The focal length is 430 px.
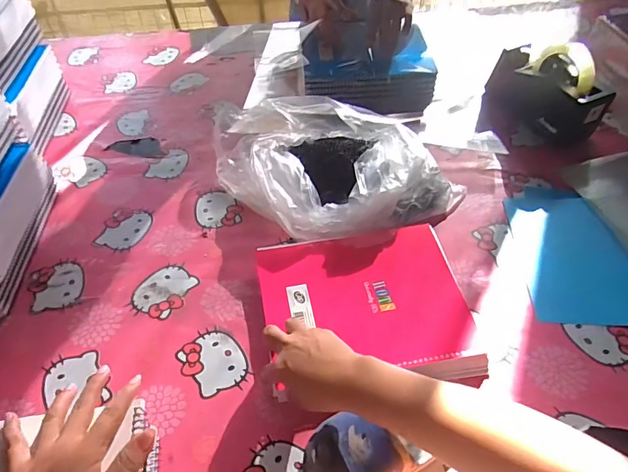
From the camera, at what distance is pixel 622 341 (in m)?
0.542

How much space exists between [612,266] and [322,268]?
1.386 feet

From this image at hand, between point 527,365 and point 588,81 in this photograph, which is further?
point 588,81

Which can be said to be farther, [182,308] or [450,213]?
[450,213]

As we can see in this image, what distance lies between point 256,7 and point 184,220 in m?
1.249

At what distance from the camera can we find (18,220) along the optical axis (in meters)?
0.565

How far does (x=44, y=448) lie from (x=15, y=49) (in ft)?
2.090

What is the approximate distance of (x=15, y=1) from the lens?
682 millimetres

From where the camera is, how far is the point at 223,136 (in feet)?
2.376

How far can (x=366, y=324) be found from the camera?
0.530m

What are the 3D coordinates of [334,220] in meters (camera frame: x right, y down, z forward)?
(0.028, -0.021, 0.605)

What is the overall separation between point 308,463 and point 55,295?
40.4 cm

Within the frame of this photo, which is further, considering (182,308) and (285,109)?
(285,109)

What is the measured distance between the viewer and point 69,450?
336 mm

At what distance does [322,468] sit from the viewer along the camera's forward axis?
431 millimetres

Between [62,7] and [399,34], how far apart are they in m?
1.923

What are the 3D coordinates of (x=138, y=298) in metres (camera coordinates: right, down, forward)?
(-0.240, 0.086, 0.575)

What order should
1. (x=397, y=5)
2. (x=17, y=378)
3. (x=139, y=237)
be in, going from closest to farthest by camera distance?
(x=17, y=378) → (x=139, y=237) → (x=397, y=5)

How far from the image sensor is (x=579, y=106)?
724 millimetres

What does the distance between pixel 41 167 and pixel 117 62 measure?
0.458 metres

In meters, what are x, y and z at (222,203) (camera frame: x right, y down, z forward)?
(-0.148, -0.052, 0.688)

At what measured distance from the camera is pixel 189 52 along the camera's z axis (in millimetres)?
1002

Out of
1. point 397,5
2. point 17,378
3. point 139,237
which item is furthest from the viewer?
point 397,5
